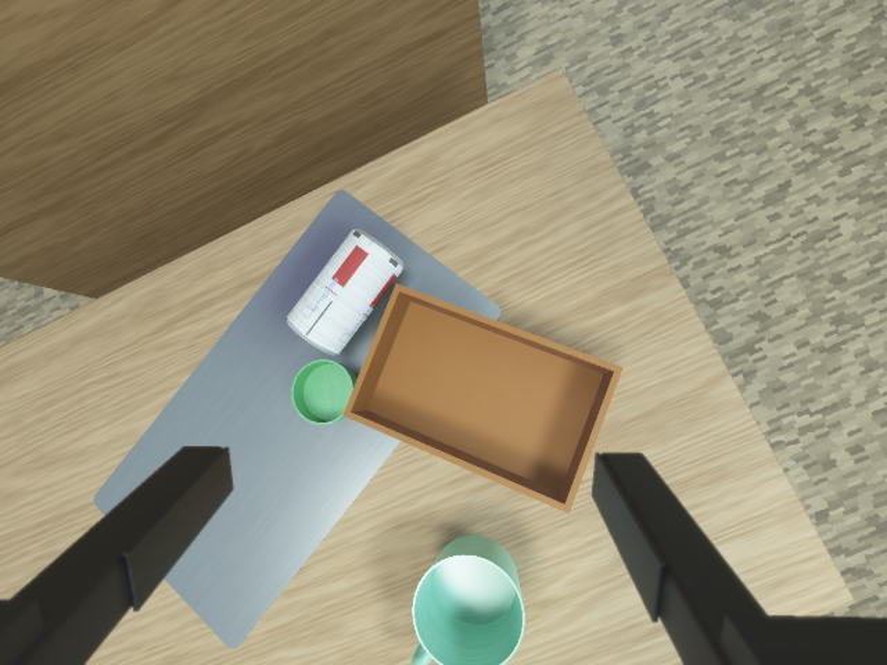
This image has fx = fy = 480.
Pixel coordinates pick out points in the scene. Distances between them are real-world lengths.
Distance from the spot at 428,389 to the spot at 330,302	13.7 centimeters
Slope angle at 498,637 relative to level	86 degrees
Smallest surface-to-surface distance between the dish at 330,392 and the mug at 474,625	16.5 centimeters
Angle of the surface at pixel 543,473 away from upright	90 degrees
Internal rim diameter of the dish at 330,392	6.4 centimeters
